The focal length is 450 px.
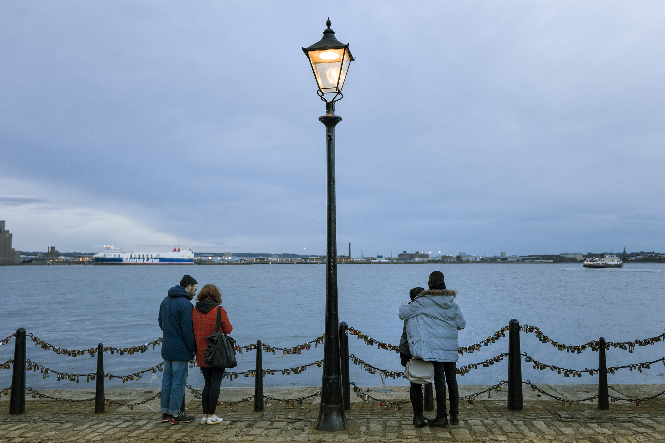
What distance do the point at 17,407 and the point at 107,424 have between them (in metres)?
2.00

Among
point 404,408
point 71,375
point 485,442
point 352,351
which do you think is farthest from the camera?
point 352,351

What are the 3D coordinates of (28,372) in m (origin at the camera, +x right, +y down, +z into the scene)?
(-10.56, 5.25, 15.73)

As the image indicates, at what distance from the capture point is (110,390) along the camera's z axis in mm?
9242

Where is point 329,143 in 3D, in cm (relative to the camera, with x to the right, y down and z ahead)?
(-4, -112, 650)

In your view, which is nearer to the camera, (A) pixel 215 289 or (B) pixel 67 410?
(A) pixel 215 289

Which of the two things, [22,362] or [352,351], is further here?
[352,351]

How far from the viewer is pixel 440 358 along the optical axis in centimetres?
611

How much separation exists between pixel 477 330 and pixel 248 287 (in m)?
56.1

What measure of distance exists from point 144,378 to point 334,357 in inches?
425

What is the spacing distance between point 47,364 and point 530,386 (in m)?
17.5

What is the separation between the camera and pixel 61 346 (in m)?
22.8

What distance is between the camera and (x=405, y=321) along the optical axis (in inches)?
258

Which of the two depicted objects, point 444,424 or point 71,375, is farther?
point 71,375

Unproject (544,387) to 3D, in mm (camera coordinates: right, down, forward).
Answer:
(4035, 3160, 8633)

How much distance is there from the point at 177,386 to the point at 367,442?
9.45 feet

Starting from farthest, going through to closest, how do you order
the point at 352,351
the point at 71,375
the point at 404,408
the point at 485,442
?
the point at 352,351 → the point at 71,375 → the point at 404,408 → the point at 485,442

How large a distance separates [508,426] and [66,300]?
56218mm

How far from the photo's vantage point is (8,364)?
9047 millimetres

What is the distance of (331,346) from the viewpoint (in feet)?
20.7

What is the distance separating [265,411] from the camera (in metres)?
7.54

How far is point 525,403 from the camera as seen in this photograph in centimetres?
760

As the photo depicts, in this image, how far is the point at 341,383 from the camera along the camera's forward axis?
6.52 meters
